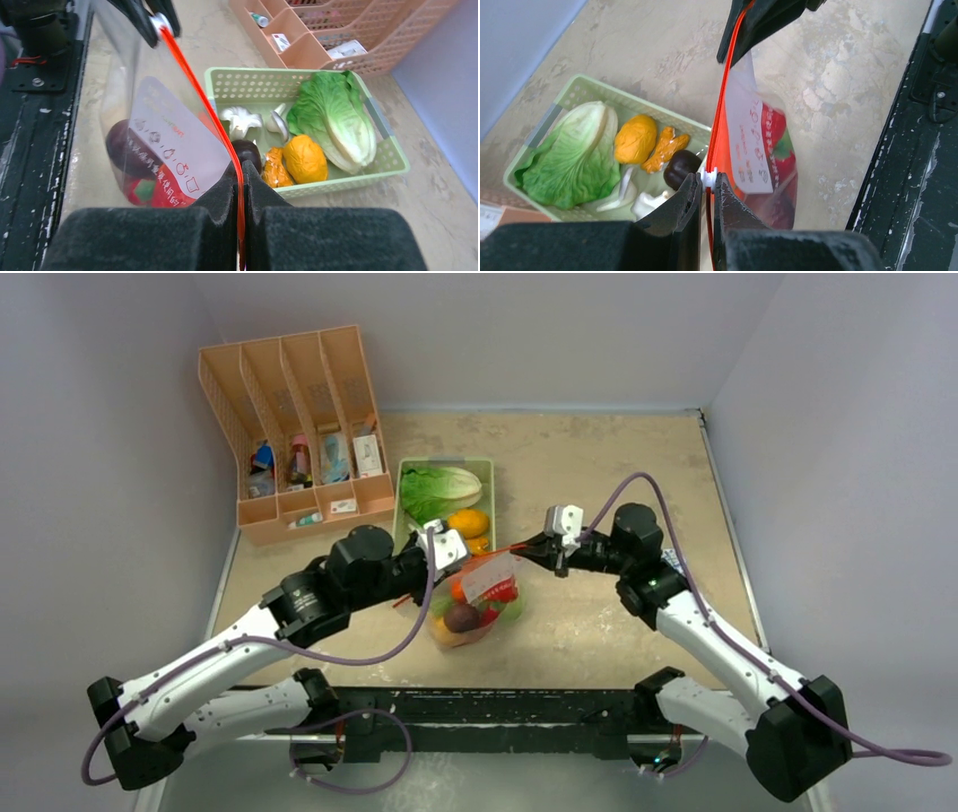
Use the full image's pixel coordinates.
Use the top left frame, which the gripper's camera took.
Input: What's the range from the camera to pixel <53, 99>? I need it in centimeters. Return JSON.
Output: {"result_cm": 37.9}
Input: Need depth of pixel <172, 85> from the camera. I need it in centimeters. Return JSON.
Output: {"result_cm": 17.2}
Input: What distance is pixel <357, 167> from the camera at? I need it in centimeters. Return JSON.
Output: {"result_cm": 37.8}
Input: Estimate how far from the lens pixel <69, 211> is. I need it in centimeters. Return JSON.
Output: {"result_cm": 31.1}
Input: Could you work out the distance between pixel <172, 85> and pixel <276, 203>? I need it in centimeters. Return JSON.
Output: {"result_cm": 12.4}
